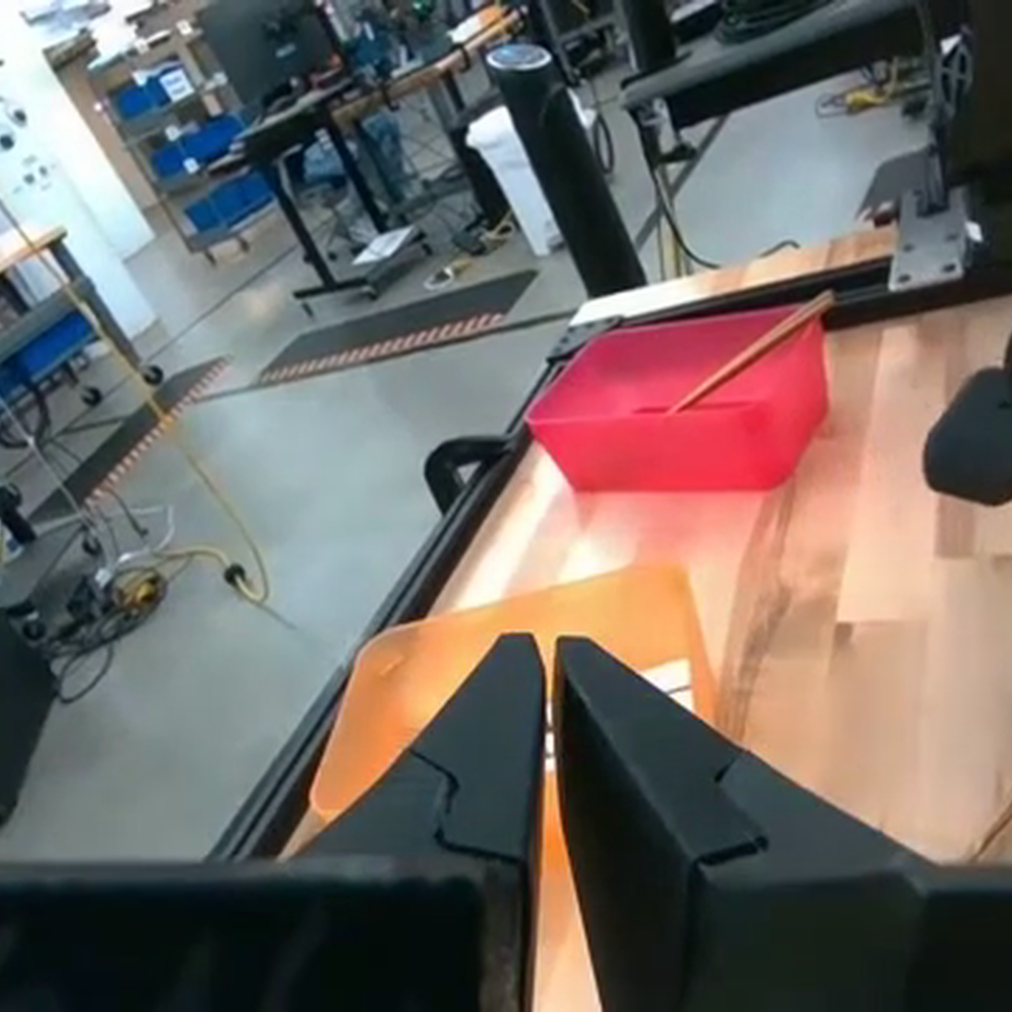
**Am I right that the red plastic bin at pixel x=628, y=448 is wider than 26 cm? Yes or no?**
No.

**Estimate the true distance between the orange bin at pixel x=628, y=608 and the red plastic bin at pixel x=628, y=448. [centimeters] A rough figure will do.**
17

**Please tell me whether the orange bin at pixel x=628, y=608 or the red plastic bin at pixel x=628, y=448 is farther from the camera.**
red plastic bin

